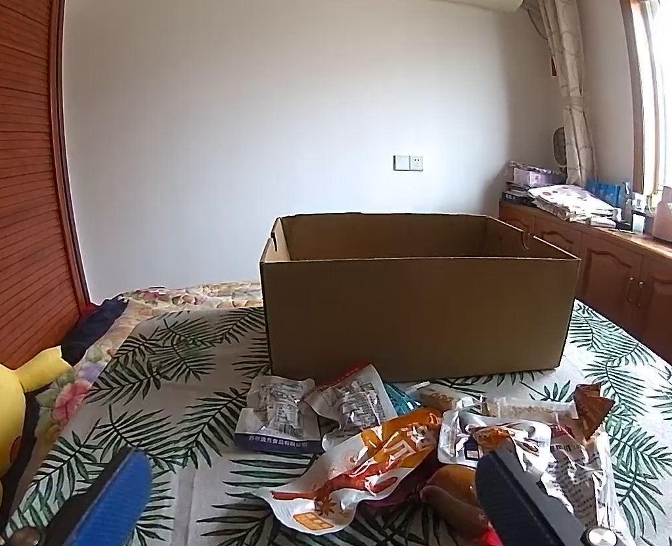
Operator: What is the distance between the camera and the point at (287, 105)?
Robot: 1.984 metres
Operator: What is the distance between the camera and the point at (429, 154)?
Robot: 2.160 metres
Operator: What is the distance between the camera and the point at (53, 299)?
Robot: 0.960 metres
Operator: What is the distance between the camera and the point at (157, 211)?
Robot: 2.029 metres
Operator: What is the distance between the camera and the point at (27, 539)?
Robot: 0.050 metres
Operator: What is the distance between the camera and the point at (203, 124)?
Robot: 1.941 metres
